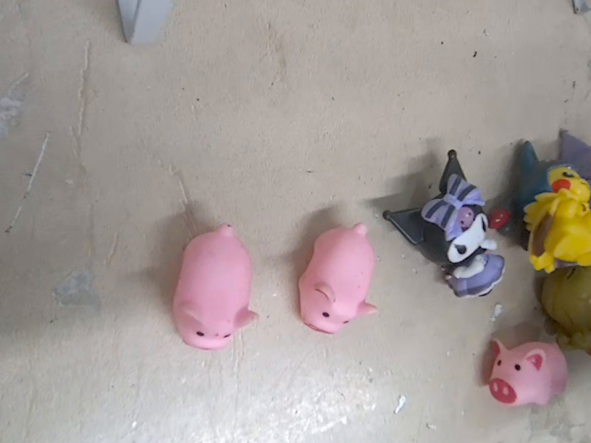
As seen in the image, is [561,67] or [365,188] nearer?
[365,188]

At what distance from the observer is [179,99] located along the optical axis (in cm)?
21.9

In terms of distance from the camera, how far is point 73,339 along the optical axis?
0.641ft

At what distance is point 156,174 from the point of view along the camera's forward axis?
0.698 ft

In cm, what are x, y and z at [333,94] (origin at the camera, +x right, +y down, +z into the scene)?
(1.9, -6.0, 25.0)

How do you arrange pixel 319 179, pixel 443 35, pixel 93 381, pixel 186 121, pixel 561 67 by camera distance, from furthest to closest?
1. pixel 561 67
2. pixel 443 35
3. pixel 319 179
4. pixel 186 121
5. pixel 93 381

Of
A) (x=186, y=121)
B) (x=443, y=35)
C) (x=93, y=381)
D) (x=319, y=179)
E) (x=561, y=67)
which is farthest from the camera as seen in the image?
(x=561, y=67)

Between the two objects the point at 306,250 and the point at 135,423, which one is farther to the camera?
the point at 306,250

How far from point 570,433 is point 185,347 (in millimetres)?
253

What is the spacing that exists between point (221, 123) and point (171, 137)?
0.079 feet

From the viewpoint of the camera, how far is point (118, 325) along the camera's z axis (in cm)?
20.3

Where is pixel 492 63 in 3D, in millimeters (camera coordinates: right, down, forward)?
(116, -87, 294)

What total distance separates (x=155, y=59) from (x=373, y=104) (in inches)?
4.35

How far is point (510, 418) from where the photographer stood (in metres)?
0.28

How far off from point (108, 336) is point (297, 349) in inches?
3.40

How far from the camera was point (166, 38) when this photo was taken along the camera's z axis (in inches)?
8.60

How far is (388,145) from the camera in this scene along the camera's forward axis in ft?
0.86

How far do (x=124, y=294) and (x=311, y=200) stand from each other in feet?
0.31

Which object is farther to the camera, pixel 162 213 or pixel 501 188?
pixel 501 188

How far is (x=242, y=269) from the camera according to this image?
200 millimetres

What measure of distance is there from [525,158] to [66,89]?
246mm

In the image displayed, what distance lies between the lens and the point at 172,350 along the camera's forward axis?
0.691ft

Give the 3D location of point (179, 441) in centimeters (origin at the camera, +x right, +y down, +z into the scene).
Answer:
(-5.1, 9.0, 20.9)
